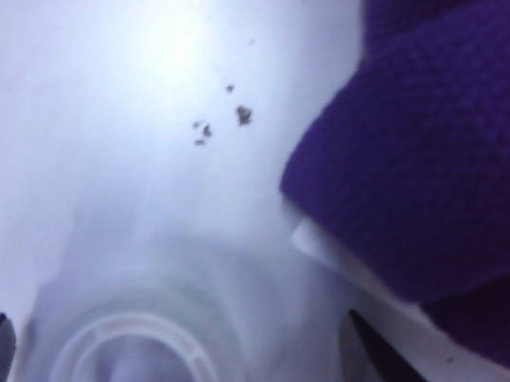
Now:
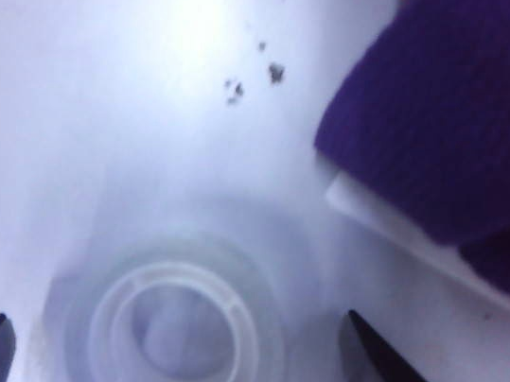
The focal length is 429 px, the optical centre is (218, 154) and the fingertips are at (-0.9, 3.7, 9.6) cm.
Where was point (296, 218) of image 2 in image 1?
[262, 261]
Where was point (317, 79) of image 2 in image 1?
[282, 124]
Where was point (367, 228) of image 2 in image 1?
[332, 271]
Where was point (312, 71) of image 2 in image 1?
[279, 115]
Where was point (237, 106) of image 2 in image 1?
[205, 147]
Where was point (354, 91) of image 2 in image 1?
[314, 145]
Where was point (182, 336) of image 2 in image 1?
[145, 379]
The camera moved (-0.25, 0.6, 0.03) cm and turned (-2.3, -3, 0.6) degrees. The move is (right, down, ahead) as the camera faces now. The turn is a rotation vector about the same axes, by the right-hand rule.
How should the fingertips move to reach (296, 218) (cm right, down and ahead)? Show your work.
Match in image 1: (262, 261)
Lens distortion: small
Without the rotation = (262, 261) rotated by (2.3, 3, -0.6) degrees = (285, 243)
Parallax in y = 243 − 218 = 25 px
Pixels from centre = 243 − 154 = 89 px
Depth = (focal length × move down − pixels from centre × move ahead) / parallax = (429 × 0.6 − 89 × 0.03) / 25 = (257.4 − 2.67) / 25 = 254.73 / 25 = 10.2 cm
Right of the camera = (x − centre x) × depth / focal length = (296 − 218) × 10.2 / 429 = 1.9 cm
Down from the camera = (y − centre y) × depth / focal length = (218 − 154) × 10.2 / 429 = 1.5 cm
Offset = (right, down, depth) − fingertips = (1.9, 1.5, 10.2) − (-0.9, 3.7, 9.6) = (2.8, -2.2, 0.6) cm
Between the fingers? no
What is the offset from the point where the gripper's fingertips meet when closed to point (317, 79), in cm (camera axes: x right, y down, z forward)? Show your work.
Match in image 1: (282, 124)
Lens distortion: small
Without the rotation = (282, 124) rotated by (2.3, 3, -0.6) degrees = (305, 105)
Parallax in y = 105 − 79 = 26 px
Pixels from centre = 105 − 154 = -49 px
Depth = (focal length × move down − pixels from centre × move ahead) / parallax = (429 × 0.6 − (-49) × 0.03) / 26 = (257.4 − (-1.47)) / 26 = 258.87 / 26 = 10.0 cm
Right of the camera = (x − centre x) × depth / focal length = (317 − 218) × 10.0 / 429 = 2.3 cm
Down from the camera = (y − centre y) × depth / focal length = (79 − 154) × 10.0 / 429 = -1.7 cm
Offset = (right, down, depth) − fingertips = (2.3, -1.7, 10.0) − (-0.9, 3.7, 9.6) = (3.2, -5.4, 0.4) cm
Between the fingers? no
